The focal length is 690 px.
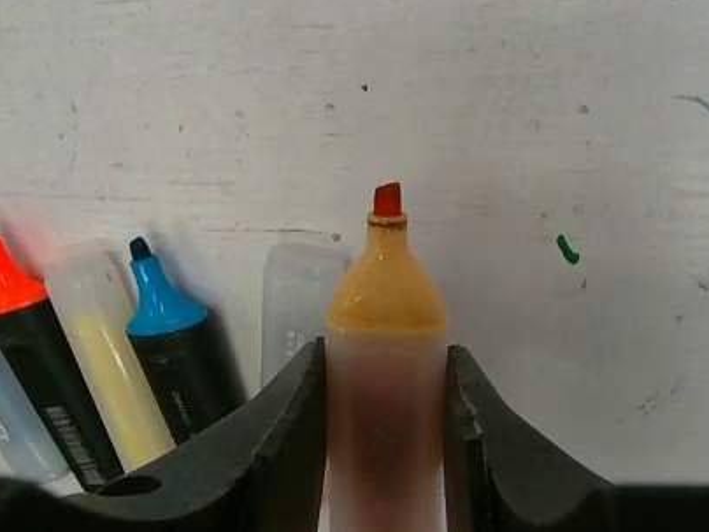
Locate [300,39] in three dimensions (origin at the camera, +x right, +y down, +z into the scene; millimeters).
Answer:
(-13, -56, 174)

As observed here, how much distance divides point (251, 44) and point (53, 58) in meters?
0.063

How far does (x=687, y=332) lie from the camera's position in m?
0.164

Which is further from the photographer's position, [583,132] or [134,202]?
[134,202]

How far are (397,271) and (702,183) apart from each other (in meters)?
0.077

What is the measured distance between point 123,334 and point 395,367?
11.4 centimetres

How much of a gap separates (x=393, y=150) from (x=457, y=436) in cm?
9.5

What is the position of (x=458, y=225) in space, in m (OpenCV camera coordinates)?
(0.027, -0.010, 0.176)

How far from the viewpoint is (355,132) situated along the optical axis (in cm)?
17.8

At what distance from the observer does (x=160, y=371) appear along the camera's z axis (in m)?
0.209

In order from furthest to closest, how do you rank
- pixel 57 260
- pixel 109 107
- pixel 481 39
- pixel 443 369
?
pixel 57 260, pixel 109 107, pixel 481 39, pixel 443 369

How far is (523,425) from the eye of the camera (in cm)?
9.7

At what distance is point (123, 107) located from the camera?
0.199 m

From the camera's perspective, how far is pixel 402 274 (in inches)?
5.19

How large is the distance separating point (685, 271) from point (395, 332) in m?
0.079

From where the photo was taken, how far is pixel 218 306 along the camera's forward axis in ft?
0.696

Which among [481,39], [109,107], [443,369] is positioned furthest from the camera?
[109,107]

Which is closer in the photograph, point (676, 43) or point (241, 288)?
point (676, 43)

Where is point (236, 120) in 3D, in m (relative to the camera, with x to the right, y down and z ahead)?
(-0.031, -0.039, 0.188)

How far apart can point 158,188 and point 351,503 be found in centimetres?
11.1

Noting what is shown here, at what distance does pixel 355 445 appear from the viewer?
13.7cm

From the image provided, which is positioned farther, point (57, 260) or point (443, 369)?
point (57, 260)

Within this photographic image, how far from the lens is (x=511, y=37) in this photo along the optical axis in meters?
0.156
